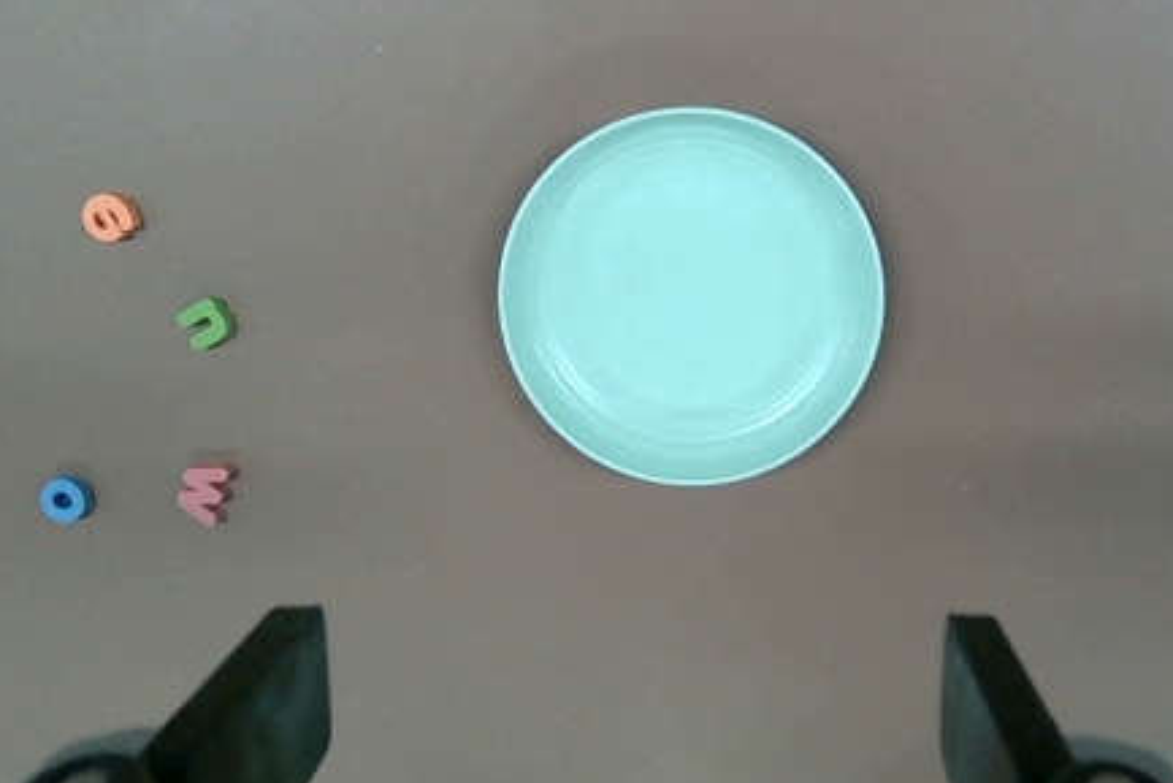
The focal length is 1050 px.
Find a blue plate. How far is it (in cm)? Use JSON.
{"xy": [692, 264], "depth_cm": 55.7}
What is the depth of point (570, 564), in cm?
58.9
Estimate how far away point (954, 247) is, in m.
0.555
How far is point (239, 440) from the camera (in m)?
0.584
